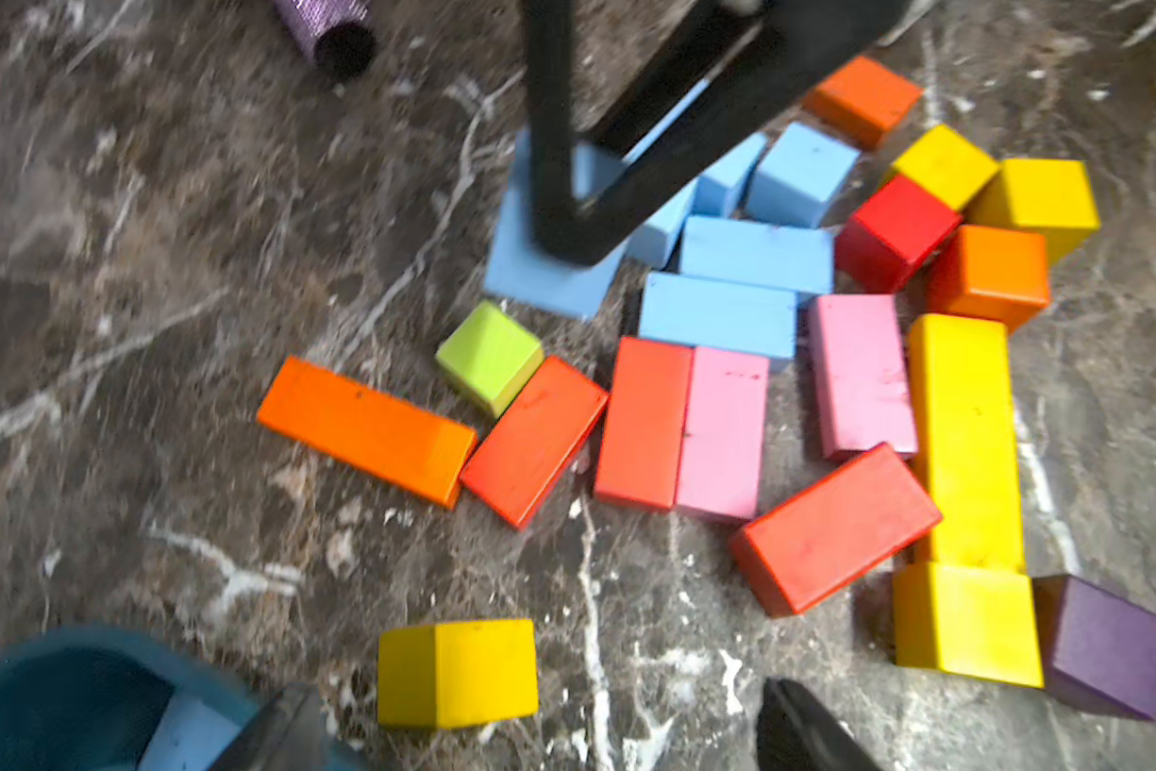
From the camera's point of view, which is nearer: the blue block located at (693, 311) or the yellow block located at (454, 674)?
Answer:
yellow block
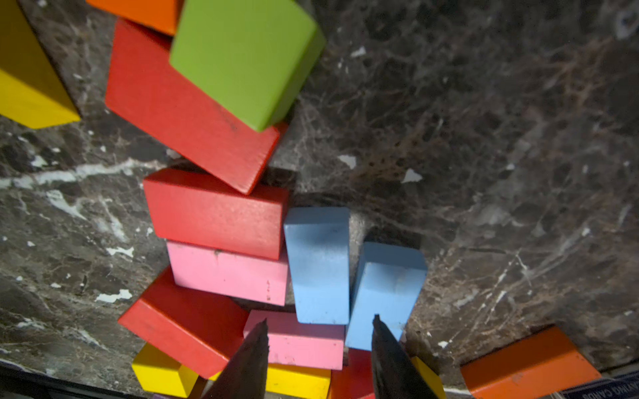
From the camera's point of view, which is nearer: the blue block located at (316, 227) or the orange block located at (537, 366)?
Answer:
blue block
